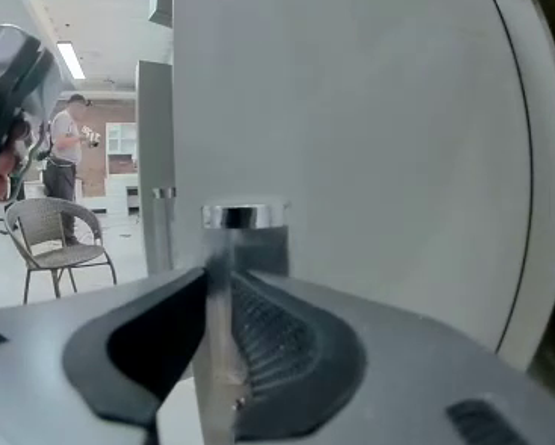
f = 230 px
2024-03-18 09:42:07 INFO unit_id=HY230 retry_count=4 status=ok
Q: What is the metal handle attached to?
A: A pale door panel
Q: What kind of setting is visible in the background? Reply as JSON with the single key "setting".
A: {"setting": "indoor room"}
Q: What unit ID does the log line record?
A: HY230
Q: What is the distance between the camera and the point at (144, 40)?
A: Approx. 230.3 cm.
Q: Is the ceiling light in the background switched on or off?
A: Switched on
Q: Tell me how far into the scene the pale door panel at (356, 140) sits, measured from the camera.
A: Approx. 11.2 cm.
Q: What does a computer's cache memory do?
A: It keeps frequently used data close to the processor so it can be reached faster.
